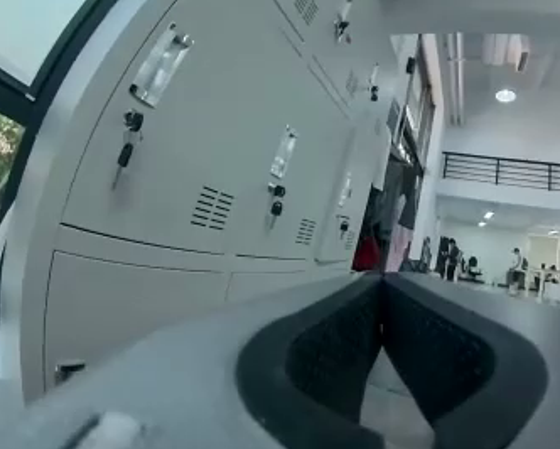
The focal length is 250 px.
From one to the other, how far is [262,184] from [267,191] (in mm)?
23

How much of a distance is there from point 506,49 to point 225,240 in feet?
21.24

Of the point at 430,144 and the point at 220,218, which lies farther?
the point at 430,144

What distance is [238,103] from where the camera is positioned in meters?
0.40

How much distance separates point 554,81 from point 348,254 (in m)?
8.19

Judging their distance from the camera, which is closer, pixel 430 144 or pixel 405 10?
pixel 405 10

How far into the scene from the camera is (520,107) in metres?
4.45

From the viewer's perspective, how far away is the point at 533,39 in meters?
2.69

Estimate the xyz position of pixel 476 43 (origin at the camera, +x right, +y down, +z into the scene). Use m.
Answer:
(3.934, -3.722, 3.298)

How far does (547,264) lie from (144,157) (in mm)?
8405

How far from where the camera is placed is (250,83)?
1.300 ft

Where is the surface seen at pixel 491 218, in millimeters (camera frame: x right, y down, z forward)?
(5809, 192, 5639)

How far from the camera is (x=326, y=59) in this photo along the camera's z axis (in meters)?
0.52

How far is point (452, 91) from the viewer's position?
189.16 inches

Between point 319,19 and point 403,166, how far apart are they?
1.41 m

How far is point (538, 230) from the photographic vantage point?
475.4 centimetres

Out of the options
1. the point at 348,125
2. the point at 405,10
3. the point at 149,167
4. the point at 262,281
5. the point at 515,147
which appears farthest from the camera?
the point at 515,147

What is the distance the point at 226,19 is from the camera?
31.7 cm

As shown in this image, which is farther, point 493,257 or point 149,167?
point 493,257

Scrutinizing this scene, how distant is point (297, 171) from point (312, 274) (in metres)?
0.31

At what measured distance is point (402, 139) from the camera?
363.8 cm

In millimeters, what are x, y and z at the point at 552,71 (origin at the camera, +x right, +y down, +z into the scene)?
(6775, -3591, 3166)

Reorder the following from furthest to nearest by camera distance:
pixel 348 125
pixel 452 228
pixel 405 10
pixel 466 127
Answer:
pixel 452 228 → pixel 466 127 → pixel 405 10 → pixel 348 125
